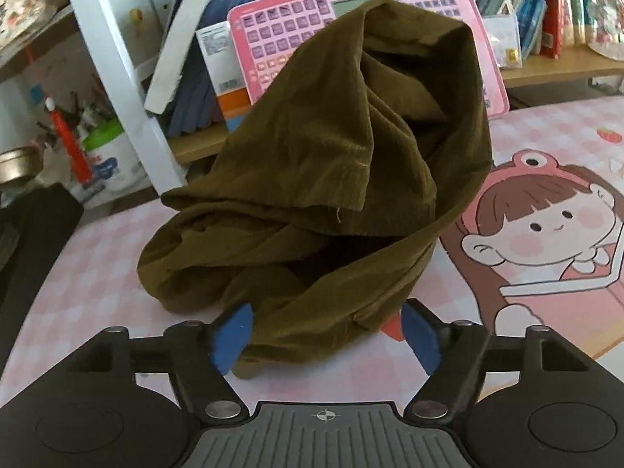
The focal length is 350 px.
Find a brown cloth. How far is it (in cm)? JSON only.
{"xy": [327, 189], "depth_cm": 16.3}
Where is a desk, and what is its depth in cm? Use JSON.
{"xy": [105, 255], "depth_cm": 35.8}
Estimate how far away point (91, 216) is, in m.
0.461
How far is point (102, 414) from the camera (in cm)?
5.0
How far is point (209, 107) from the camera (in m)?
0.449
